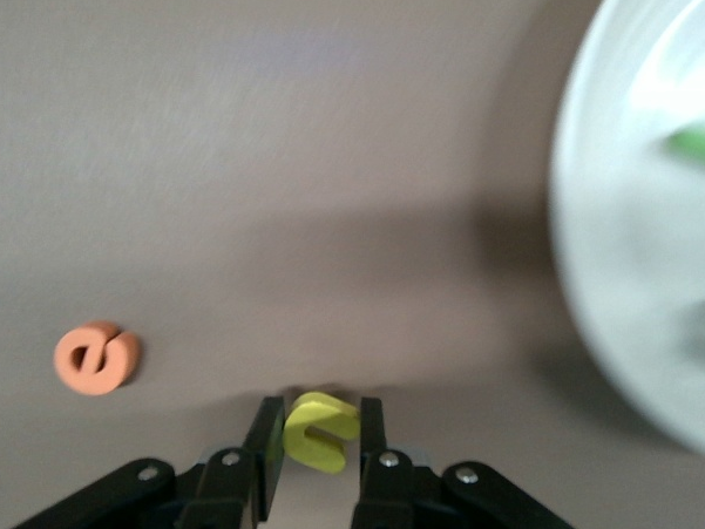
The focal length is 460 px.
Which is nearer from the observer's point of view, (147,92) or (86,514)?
(86,514)

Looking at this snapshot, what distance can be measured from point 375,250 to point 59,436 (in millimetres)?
139

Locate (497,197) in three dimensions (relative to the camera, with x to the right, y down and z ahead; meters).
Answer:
(0.050, -0.023, 0.155)

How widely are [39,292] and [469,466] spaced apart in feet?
0.510

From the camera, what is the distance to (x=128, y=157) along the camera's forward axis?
15.4 cm

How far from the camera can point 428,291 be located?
0.528ft

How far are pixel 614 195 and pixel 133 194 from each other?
0.162 metres

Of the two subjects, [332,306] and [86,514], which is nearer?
[86,514]

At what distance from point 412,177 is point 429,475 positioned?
92mm

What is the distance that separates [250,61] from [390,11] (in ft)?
0.159

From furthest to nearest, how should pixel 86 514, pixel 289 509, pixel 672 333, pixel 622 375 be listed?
pixel 289 509
pixel 672 333
pixel 622 375
pixel 86 514

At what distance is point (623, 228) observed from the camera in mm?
150

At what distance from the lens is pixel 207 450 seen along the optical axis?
168 millimetres

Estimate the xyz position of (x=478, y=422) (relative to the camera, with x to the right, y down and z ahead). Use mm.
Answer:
(47, 59, 169)

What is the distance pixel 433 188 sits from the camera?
0.508ft

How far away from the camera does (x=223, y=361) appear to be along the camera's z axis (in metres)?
0.166

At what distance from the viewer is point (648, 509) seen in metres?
0.175

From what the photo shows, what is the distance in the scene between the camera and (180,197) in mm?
156

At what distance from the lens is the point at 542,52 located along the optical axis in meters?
0.147

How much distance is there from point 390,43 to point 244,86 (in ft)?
0.164

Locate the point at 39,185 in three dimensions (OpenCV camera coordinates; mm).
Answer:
(-109, -27, 156)

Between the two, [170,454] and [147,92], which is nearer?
[147,92]

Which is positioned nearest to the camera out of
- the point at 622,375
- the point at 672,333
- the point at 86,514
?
the point at 86,514
